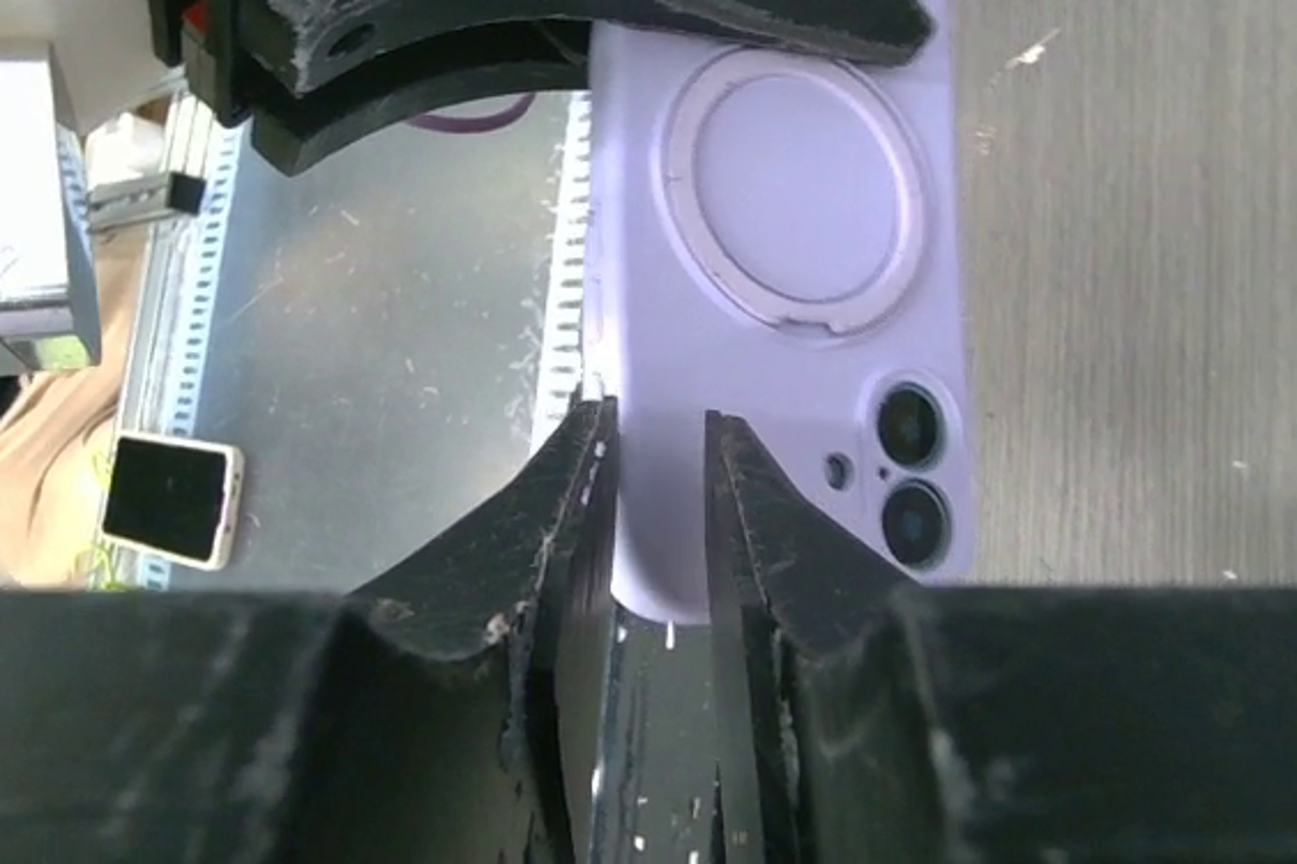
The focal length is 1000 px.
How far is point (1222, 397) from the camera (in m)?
0.321
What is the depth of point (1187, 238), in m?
0.335
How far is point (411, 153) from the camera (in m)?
0.600
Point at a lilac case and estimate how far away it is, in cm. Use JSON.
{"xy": [772, 256], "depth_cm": 17.4}
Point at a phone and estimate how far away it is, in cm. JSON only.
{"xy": [176, 475], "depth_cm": 67.6}
